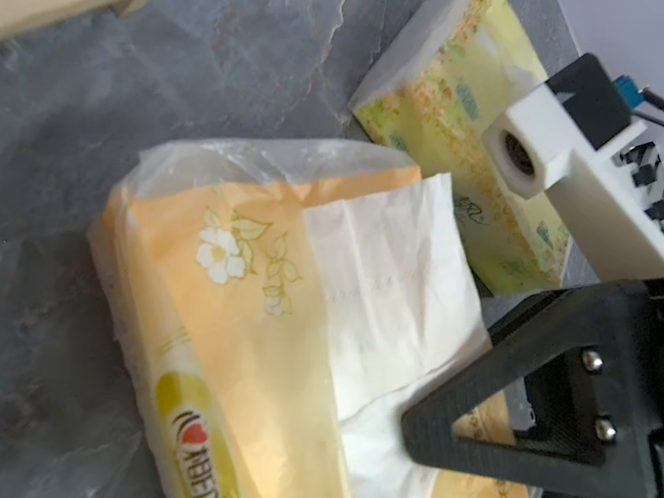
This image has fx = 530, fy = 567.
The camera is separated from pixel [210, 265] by 13.9 centimeters.
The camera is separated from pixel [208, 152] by 14.5 centimeters.
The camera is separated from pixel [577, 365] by 14.6 centimeters.
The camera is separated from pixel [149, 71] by 18.8 centimeters.
